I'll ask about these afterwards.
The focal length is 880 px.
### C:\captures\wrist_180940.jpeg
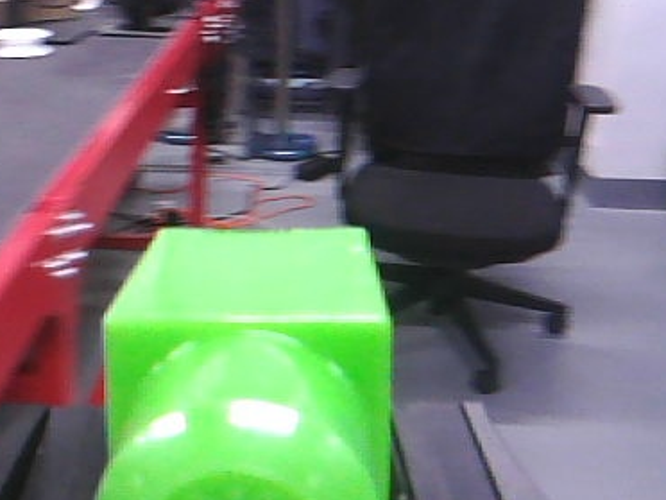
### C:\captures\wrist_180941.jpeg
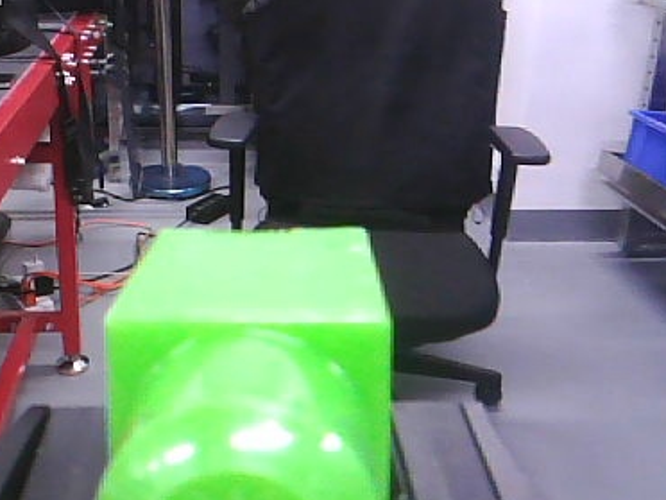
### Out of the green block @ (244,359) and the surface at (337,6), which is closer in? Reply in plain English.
the green block @ (244,359)

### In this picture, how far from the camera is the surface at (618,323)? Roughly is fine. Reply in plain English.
Estimated at 2.4 m.

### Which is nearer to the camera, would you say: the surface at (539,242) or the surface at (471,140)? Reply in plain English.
The closer one is the surface at (471,140).

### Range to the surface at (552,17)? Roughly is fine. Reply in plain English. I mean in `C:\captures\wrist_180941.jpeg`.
Estimated at 2.5 m.

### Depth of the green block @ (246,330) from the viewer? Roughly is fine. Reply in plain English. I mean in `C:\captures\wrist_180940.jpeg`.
It's 0.1 m away.

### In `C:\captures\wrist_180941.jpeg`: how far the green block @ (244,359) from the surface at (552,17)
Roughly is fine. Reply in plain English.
I get 2.6 m.

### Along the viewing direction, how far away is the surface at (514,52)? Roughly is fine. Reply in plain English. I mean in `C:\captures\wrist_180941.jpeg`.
Roughly 2.7 m from the viewpoint.

